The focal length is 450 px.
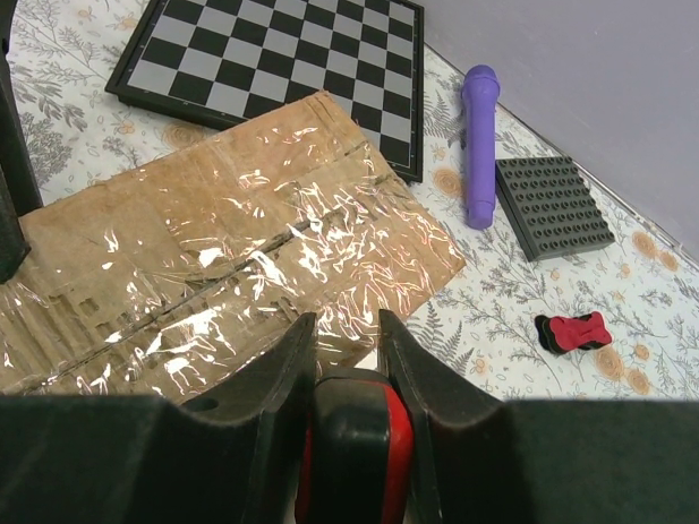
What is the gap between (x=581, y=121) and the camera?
0.596 m

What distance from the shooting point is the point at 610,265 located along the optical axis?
1.780 ft

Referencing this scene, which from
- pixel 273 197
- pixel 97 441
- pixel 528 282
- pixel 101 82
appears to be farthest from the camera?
pixel 528 282

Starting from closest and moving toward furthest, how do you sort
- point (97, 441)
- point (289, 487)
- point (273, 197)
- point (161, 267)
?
point (97, 441) < point (289, 487) < point (161, 267) < point (273, 197)

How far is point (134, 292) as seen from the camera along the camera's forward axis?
0.472ft

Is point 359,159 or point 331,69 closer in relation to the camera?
point 359,159

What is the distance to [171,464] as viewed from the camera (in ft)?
0.131

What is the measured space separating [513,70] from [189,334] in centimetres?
61.1

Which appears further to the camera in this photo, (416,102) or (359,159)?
(416,102)

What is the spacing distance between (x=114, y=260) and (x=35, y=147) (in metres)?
0.316

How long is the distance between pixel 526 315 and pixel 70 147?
1.522ft

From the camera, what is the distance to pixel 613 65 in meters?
0.534

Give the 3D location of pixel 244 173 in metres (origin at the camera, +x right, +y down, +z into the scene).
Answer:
(-0.041, -0.035, 0.175)

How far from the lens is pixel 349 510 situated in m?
0.073

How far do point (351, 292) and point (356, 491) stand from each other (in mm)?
95

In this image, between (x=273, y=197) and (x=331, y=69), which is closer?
(x=273, y=197)

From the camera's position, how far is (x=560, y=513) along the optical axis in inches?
1.13

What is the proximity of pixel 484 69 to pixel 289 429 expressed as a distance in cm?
58.1

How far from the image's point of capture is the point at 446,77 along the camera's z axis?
0.606 m

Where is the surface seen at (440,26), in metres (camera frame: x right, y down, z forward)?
(0.128, -0.333, 0.625)

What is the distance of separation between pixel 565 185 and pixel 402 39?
0.919ft

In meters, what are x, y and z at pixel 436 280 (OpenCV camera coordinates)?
(0.035, 0.007, 0.180)

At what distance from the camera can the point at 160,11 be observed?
1.518 feet
